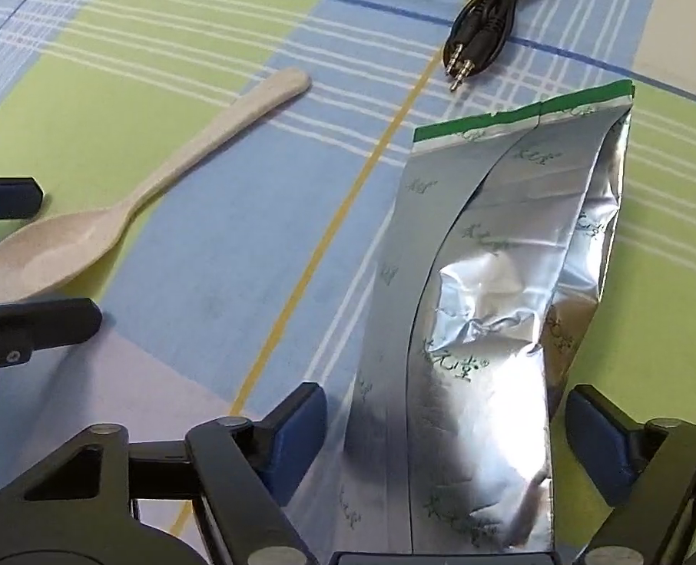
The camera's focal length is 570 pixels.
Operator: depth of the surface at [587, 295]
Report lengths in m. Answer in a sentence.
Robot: The scene depth at the surface at [587, 295] is 0.105 m.
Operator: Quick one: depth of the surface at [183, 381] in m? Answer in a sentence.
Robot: From the lens, the surface at [183, 381] is about 0.186 m away.
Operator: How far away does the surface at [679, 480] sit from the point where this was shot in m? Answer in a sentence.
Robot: Measured from the camera, the surface at [679, 480] is 0.069 m away.
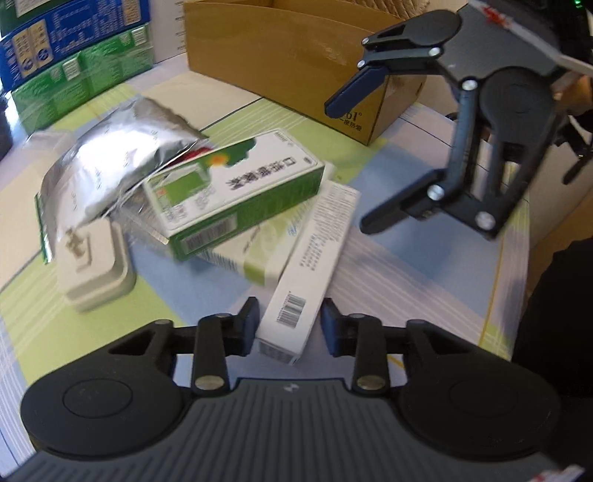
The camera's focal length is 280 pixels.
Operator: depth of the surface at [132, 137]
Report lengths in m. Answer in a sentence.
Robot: The scene depth at the surface at [132, 137] is 0.202 m.
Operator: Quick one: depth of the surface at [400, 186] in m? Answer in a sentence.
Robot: From the lens, the surface at [400, 186] is about 0.266 m away.
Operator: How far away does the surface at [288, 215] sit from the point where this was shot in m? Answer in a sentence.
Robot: Measured from the camera, the surface at [288, 215] is 0.195 m away.
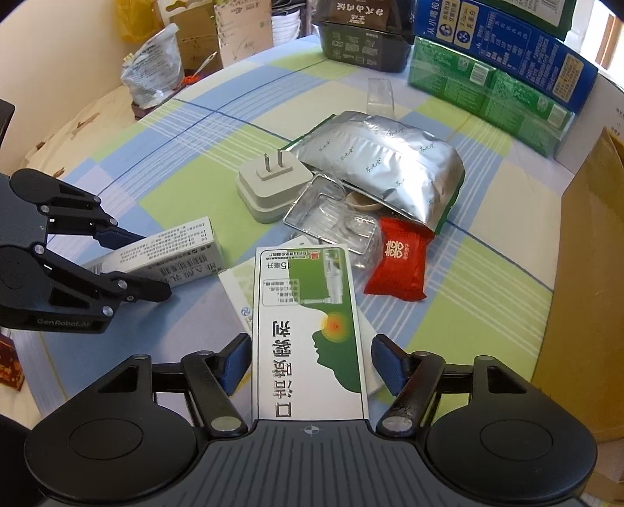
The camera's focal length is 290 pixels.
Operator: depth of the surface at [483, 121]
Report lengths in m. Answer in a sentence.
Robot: The scene depth at the surface at [483, 121] is 0.356 m.
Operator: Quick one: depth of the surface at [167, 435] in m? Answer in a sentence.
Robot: From the lens, the surface at [167, 435] is about 0.048 m away.
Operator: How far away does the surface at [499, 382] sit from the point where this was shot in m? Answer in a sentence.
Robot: Measured from the camera, the surface at [499, 382] is 0.069 m away.
